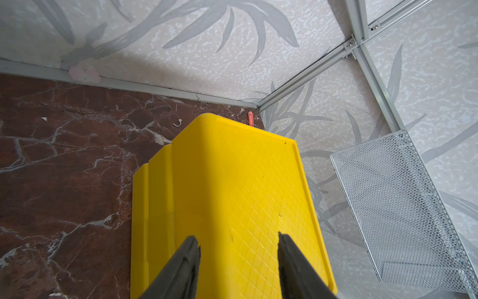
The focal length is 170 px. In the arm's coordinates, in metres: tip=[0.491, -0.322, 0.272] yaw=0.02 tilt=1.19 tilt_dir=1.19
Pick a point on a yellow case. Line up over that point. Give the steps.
Yellow case: at (233, 195)
Where the gripper would land: (120, 253)
Gap right in the image ≈ 0.023 m
Gap up in the image ≈ 0.038 m
Image right, in the arm's axes = (cos(yaw), sin(yaw)) = (cos(0.02), sin(0.02)) = (1.000, 0.020)
Image up, in the arm's axes = (-sin(yaw), cos(yaw)) = (-0.020, 1.000)
Move = gap right * image right + gap up * image up = 0.023 * (1.000, 0.020) + 0.038 * (-0.020, 1.000) = (0.022, 0.038) m
Goal = tip + move = (0.491, -0.322) + (0.022, 0.038) = (0.513, -0.284) m
Distance to move = sqrt(0.022^2 + 0.038^2) = 0.044 m
Already lined up (within 0.02 m)? 0.044 >= 0.02, so no
